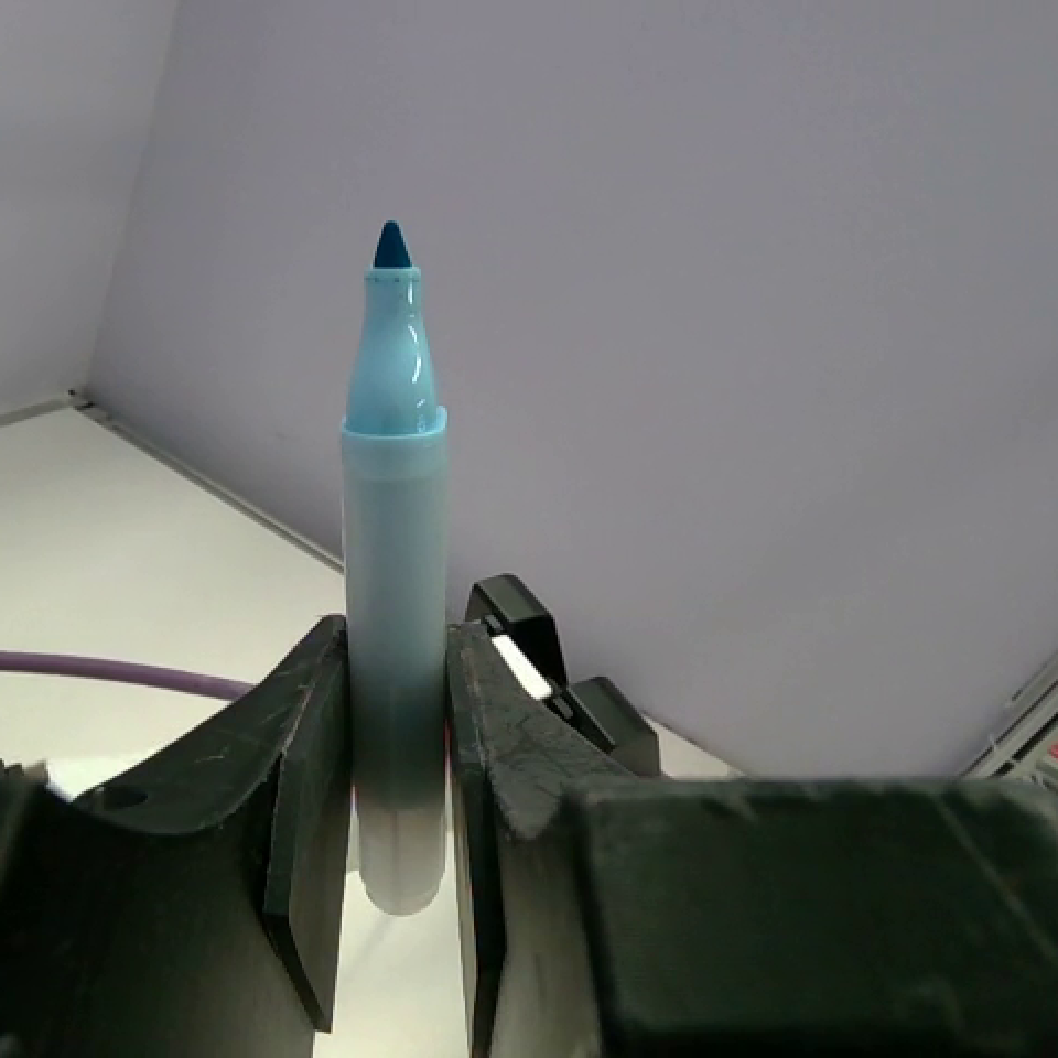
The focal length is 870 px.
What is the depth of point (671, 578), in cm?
86.3
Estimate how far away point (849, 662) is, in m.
0.83
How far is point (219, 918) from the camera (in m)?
0.07
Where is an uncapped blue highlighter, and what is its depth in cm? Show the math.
Pixel: (391, 552)
Endpoints: (394, 223), (394, 913)
Size in pixels = 913 - 223 = 690 px
True size ≈ 10.5 cm
Depth = focal length * true size / size in pixels = 870 * 10.5 / 690 = 13.2 cm
